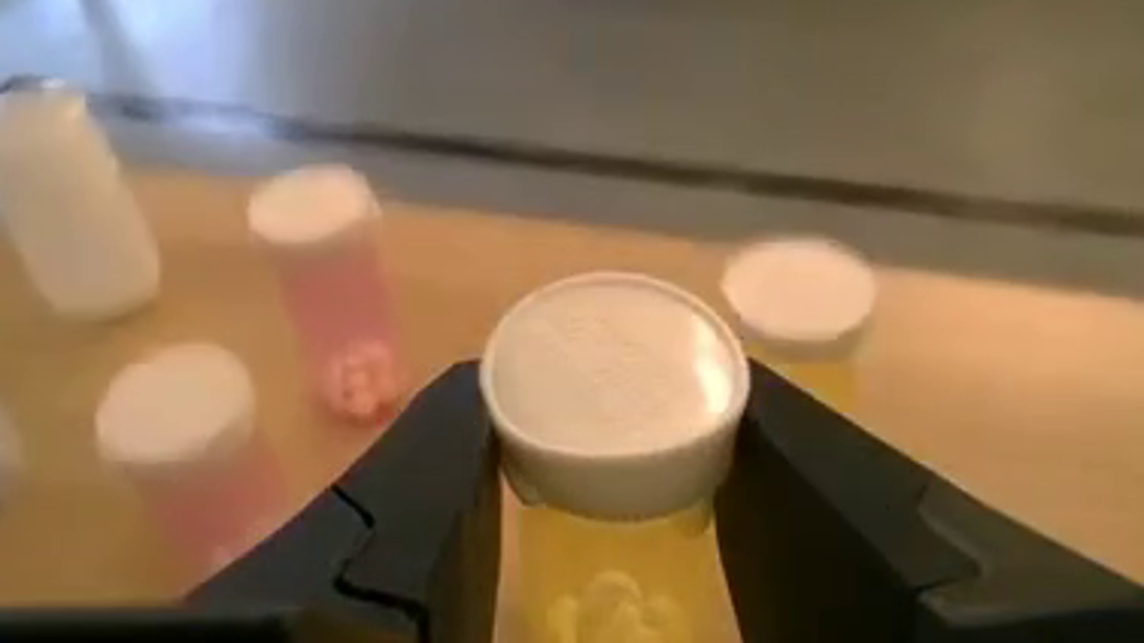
**Question:** Is it correct to say that the pale yellow bottle at 796,280 sits farther from the camera than the white cap at 614,362?
**Answer:** yes

**Question:** Imagine a barrier running down the left edge of the frame. Which would be nearer to it sideways, the white cap at 614,362 or the pale yellow bottle at 796,280?
**Answer:** the white cap

**Question:** If the wrist camera were aimed at the pale yellow bottle at 796,280, which way should it pan to aim at the white cap at 614,362, left or right?
**Answer:** left

